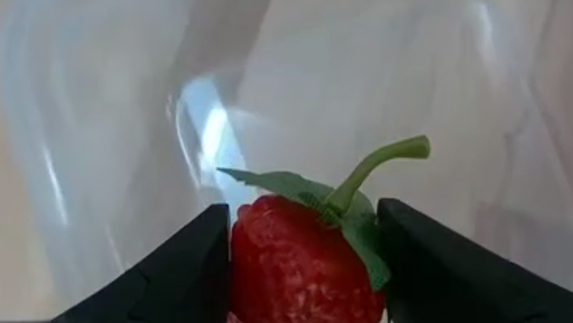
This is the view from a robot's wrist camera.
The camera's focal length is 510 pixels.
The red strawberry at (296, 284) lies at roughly 3.4 in from the camera.
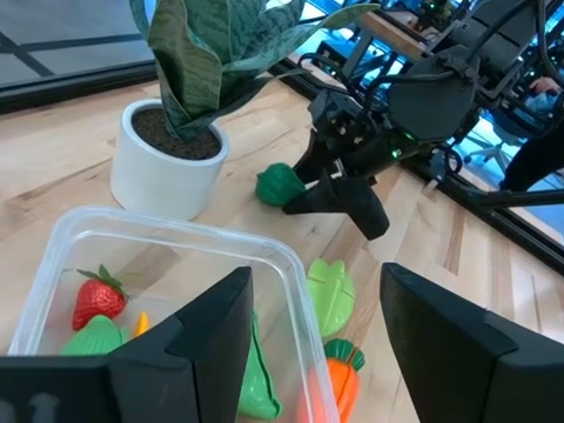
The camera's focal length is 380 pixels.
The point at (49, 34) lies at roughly 79.8 in from the camera.
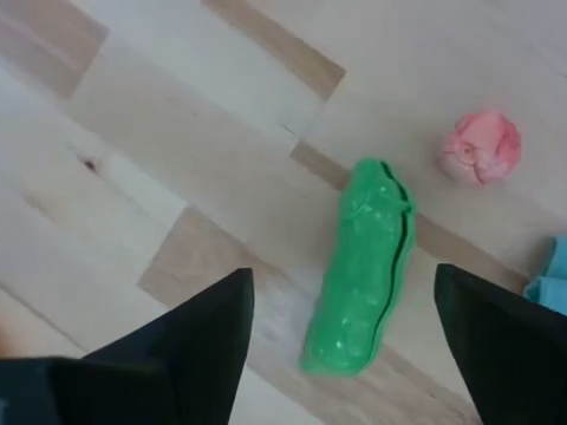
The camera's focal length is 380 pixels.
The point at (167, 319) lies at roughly 2.9 in from the camera.
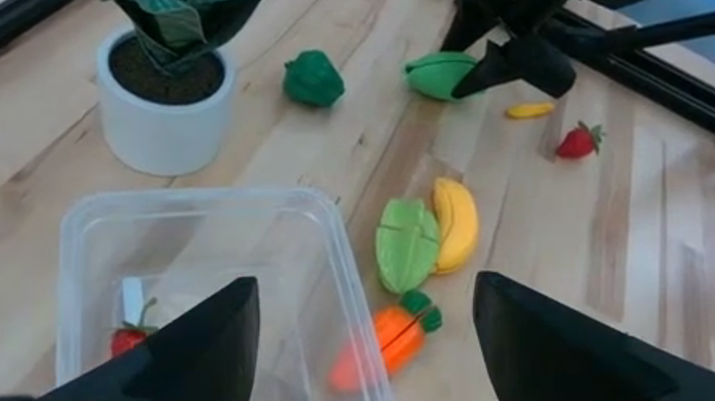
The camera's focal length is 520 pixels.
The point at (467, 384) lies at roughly 15.1 in from the camera.
